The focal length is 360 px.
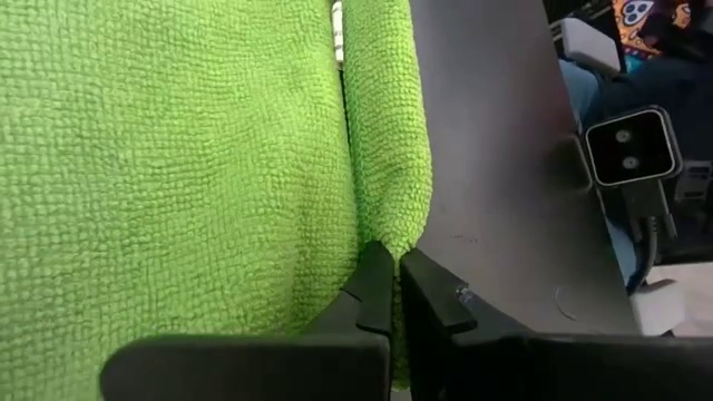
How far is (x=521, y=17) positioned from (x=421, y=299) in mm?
244

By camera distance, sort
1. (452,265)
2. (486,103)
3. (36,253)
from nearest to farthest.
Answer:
(36,253) → (452,265) → (486,103)

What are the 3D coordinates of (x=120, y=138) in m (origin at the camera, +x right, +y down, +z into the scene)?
(-0.058, -0.016, 0.087)

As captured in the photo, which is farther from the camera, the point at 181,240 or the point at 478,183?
the point at 478,183

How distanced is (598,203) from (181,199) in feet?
0.848

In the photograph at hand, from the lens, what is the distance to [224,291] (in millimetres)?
92

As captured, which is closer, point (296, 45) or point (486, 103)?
point (296, 45)

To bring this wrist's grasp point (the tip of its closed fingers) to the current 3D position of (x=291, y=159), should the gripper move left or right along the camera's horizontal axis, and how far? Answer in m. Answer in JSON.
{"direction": "left", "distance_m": 0.031}

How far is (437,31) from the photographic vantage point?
0.590ft

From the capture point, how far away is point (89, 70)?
8.6 centimetres

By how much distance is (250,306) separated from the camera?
3.70 inches

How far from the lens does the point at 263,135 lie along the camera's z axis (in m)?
0.108

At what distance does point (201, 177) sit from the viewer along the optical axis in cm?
9.7

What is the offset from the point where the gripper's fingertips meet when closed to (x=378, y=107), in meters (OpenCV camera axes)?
(-0.004, -0.051, 0.008)

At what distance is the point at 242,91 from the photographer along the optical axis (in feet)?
0.360

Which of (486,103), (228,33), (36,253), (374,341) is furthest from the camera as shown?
(486,103)

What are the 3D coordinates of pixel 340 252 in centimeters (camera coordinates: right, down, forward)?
(-0.6, 1.5, 11.1)

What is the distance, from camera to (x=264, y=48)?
4.63 inches

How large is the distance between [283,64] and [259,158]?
36 millimetres

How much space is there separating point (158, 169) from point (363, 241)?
6.1cm

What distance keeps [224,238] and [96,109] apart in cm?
4.3

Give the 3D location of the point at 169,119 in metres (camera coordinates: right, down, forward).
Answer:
(-0.050, -0.022, 0.095)

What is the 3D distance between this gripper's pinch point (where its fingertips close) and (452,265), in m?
0.046

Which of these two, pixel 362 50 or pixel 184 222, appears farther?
pixel 362 50

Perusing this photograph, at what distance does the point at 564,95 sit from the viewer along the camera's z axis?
255mm

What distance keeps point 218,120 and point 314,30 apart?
50 mm

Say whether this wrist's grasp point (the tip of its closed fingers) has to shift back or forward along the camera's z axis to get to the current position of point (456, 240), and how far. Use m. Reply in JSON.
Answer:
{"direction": "forward", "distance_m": 0.041}
